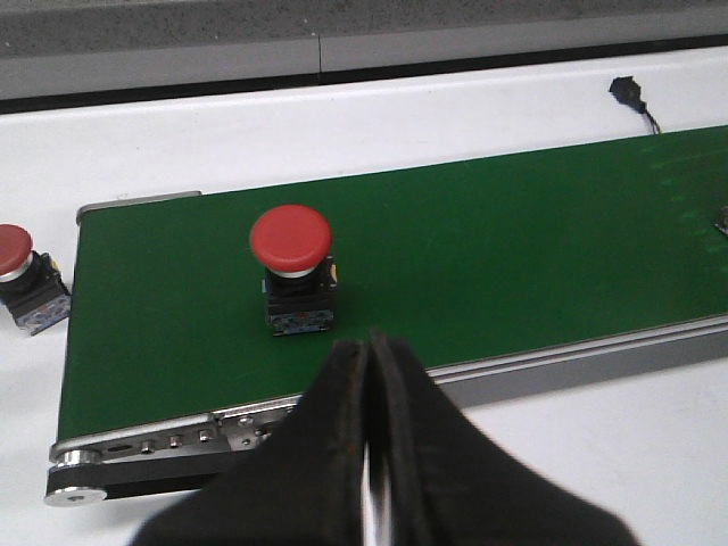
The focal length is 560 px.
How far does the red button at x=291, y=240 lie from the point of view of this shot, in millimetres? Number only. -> 260
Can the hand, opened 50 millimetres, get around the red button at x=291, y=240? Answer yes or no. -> yes
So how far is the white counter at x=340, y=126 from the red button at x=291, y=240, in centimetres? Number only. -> 27.2
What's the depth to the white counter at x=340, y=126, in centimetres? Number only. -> 51.0
